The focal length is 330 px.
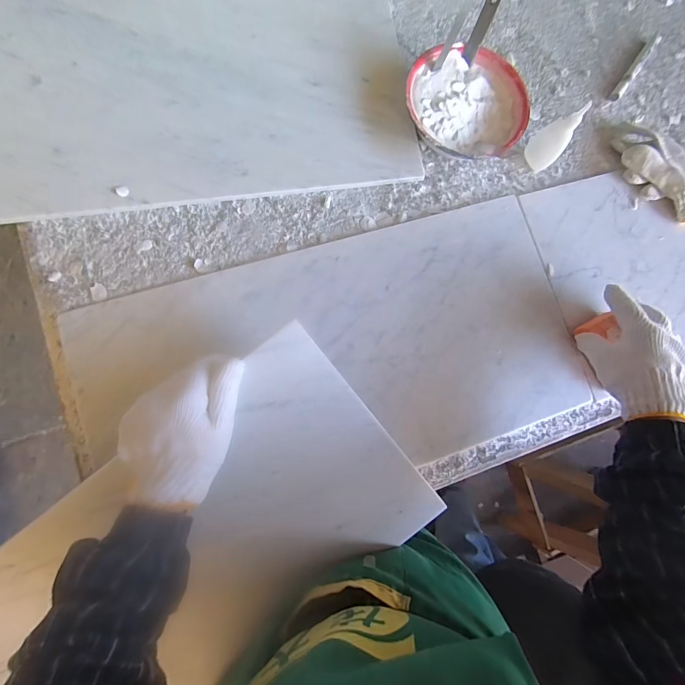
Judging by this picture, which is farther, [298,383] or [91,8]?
[91,8]

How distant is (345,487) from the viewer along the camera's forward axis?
0.374 meters

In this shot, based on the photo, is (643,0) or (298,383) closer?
(298,383)

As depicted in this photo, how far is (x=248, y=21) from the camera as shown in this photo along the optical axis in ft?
1.447

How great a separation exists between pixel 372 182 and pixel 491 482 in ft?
3.901

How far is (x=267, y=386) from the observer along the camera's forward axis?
1.084 feet

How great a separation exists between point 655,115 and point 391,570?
2.484ft

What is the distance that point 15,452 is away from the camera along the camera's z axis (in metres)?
1.058

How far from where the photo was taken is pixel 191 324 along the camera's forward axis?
39.1cm

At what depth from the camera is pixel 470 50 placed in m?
0.436

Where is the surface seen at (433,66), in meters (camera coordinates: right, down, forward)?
(0.119, -0.362, 0.432)

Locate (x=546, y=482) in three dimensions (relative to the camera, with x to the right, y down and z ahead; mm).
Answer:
(739, 506, 1193)

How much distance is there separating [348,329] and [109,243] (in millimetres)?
314

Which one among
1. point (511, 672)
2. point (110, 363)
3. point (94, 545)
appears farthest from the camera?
point (110, 363)

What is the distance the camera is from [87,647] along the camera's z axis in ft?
0.693

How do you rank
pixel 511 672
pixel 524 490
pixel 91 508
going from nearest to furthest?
pixel 511 672, pixel 91 508, pixel 524 490

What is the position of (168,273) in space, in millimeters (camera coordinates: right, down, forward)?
(-217, -85, 411)

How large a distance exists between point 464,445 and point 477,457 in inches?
0.97

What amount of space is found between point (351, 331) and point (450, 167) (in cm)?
27.9

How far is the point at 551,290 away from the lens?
0.451 m

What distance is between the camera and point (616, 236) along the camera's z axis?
468mm

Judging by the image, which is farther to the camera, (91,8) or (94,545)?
(91,8)

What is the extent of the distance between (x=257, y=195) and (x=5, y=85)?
1.047 feet
